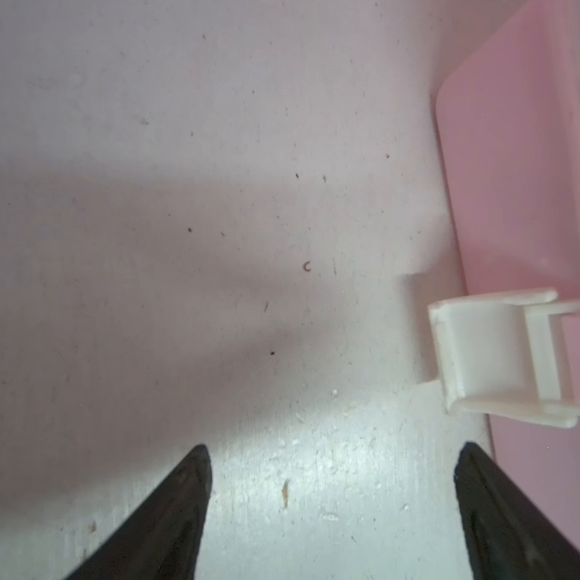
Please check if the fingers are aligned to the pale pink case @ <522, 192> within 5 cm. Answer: Nope
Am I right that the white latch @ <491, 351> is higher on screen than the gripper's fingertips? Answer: Yep
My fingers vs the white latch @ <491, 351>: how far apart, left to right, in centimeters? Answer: Right 7.3 cm
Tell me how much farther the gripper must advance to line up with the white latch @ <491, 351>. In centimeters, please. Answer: 5.7 cm
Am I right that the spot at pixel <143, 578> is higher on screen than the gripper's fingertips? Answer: Nope
